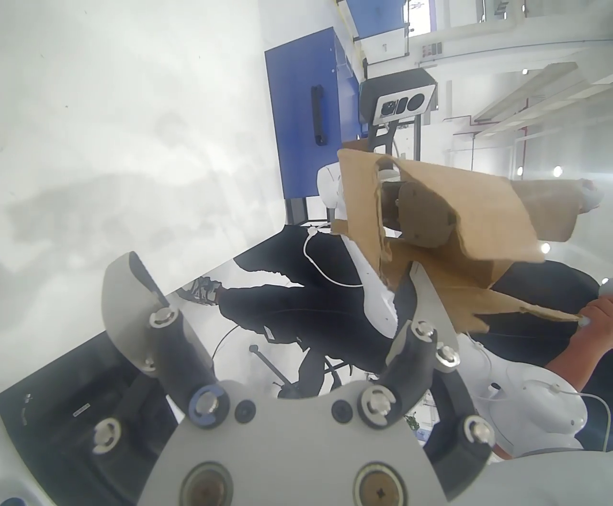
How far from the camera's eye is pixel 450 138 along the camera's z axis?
6334mm

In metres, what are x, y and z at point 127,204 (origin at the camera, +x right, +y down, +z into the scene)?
(-0.202, -0.056, 0.264)

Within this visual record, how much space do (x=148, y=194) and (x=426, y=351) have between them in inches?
13.16

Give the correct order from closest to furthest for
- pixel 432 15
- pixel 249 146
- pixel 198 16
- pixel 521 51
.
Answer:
1. pixel 198 16
2. pixel 249 146
3. pixel 521 51
4. pixel 432 15

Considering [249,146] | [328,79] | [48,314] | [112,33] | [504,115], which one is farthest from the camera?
[504,115]

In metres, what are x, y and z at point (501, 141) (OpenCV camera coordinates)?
(5.632, -3.072, 5.963)

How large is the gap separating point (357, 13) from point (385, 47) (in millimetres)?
1205

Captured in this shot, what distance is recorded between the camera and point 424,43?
4483 millimetres

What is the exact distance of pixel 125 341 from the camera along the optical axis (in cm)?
7.6

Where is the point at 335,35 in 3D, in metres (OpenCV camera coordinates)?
(0.095, -0.548, 0.548)

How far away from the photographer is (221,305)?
1042mm

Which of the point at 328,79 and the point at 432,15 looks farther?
the point at 432,15

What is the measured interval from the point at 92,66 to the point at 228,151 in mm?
222

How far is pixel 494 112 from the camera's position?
578.5 cm

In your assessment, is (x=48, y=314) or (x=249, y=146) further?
(x=249, y=146)

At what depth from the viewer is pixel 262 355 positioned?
162.7 centimetres

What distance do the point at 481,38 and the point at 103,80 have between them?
6.737 metres

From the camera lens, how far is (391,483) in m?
0.045

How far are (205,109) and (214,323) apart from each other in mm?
1190

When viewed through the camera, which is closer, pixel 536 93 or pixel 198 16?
pixel 198 16

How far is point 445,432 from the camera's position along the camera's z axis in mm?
67

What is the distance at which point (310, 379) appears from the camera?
161.7cm

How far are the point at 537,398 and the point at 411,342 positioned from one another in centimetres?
43.6
